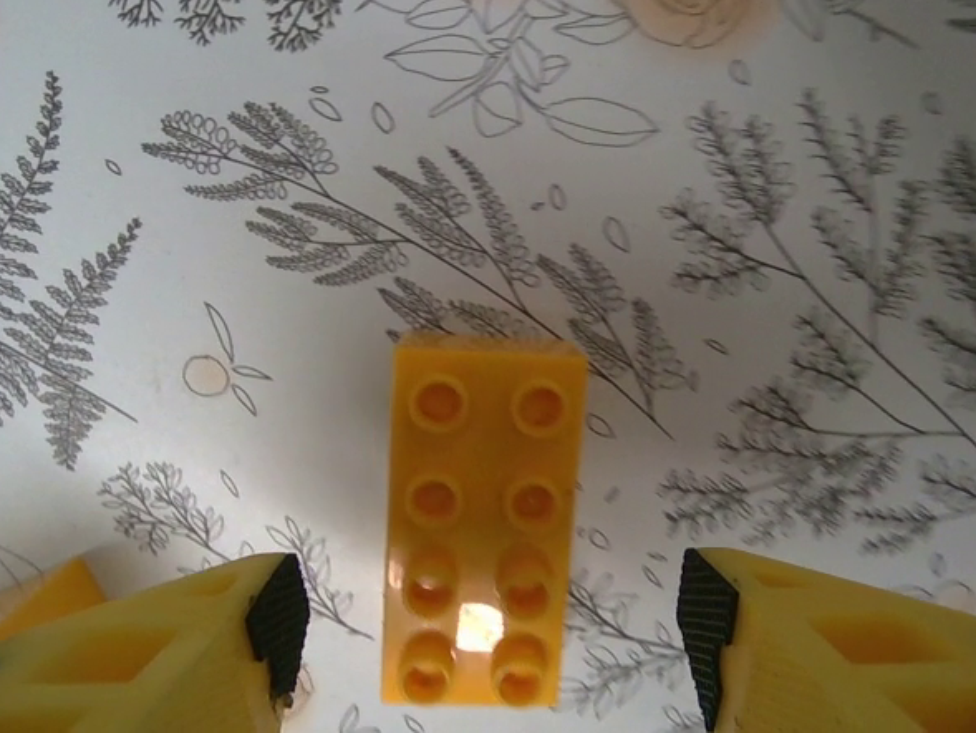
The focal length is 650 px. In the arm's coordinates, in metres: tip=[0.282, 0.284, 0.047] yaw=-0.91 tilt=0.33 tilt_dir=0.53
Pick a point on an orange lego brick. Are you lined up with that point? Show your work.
Orange lego brick: at (488, 413)
Going straight down, the gripper lands at: (489, 534)
Offset right in the image ≈ 0.000 m
Offset up in the image ≈ 0.021 m
Image right, in the arm's axes = (cos(yaw), sin(yaw)) = (cos(-0.91), sin(-0.91)) = (0.614, -0.790)
Image up, in the arm's axes = (-sin(yaw), cos(yaw)) = (0.790, 0.614)
Move = offset right · image right + offset up · image up = 0.000 · (0.614, -0.790) + 0.021 · (0.790, 0.614) = (0.017, 0.013) m
Goal = tip + move = (0.282, 0.284) + (0.017, 0.013) = (0.299, 0.297) m
Distance to move = √(0.017² + 0.013²) = 0.021 m
Lined up (within 0.02 m)? 0.021 ≥ 0.02, so no
